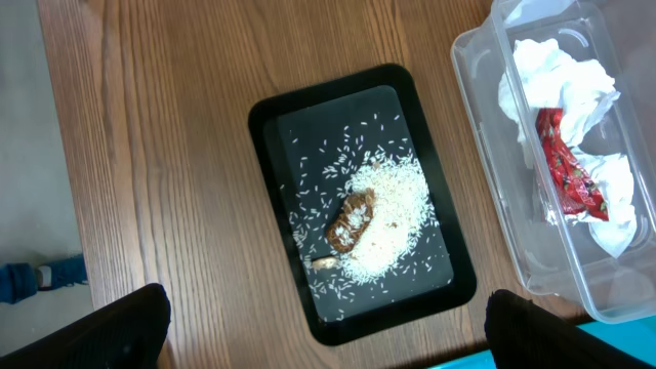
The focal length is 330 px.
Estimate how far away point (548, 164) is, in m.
0.370
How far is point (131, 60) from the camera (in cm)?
39.6
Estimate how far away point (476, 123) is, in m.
0.398
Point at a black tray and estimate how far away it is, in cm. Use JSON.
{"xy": [372, 97], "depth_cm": 39.8}
